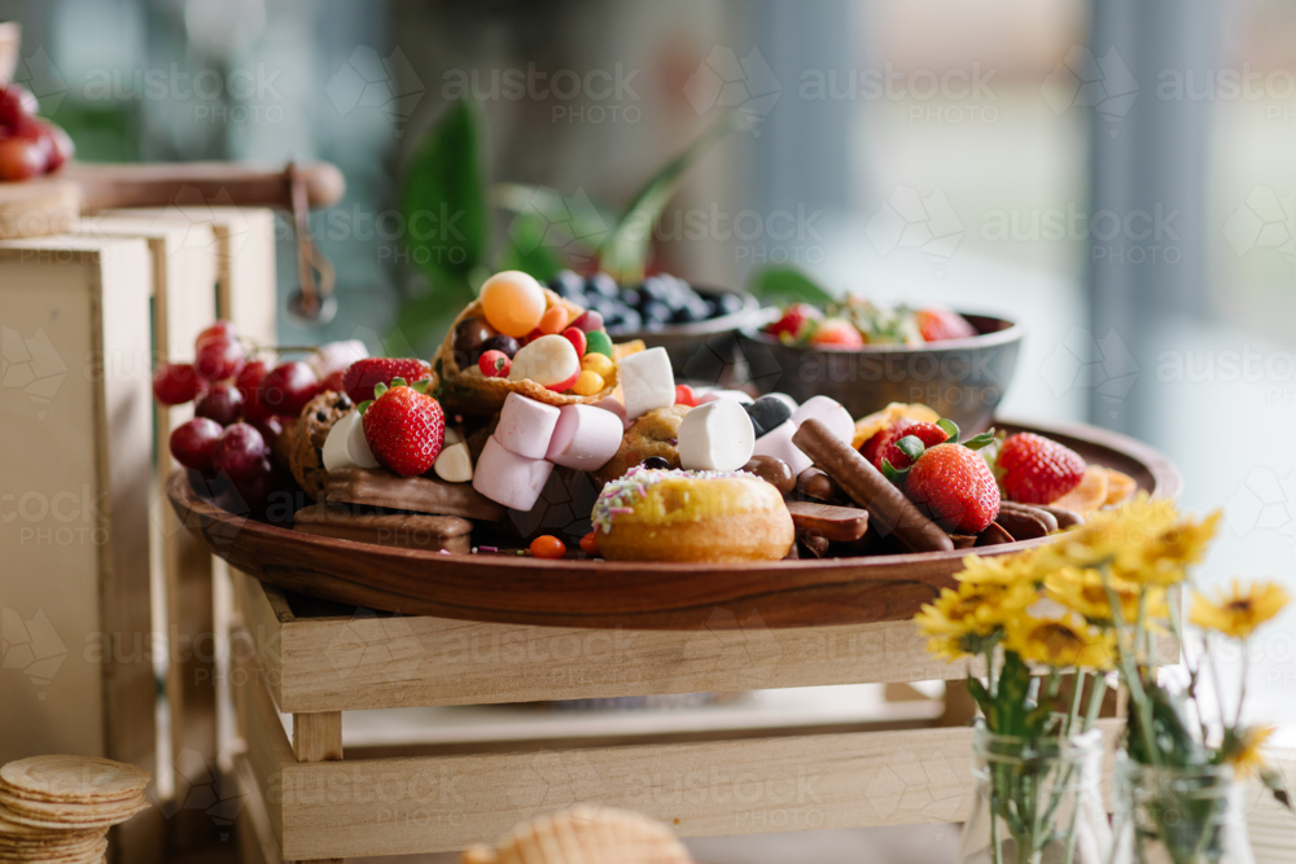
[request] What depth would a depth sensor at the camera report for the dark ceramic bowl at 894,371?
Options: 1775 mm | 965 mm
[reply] 965 mm
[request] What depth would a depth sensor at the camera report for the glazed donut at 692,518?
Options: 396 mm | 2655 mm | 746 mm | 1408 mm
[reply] 746 mm
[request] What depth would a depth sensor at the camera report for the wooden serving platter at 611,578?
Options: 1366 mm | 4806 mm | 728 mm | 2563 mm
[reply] 728 mm
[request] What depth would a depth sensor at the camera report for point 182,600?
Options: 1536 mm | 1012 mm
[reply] 1012 mm
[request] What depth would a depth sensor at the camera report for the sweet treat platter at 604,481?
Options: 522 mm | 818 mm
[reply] 818 mm
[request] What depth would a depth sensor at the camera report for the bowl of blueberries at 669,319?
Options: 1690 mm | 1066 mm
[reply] 1066 mm
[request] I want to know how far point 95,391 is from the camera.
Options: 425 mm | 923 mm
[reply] 923 mm
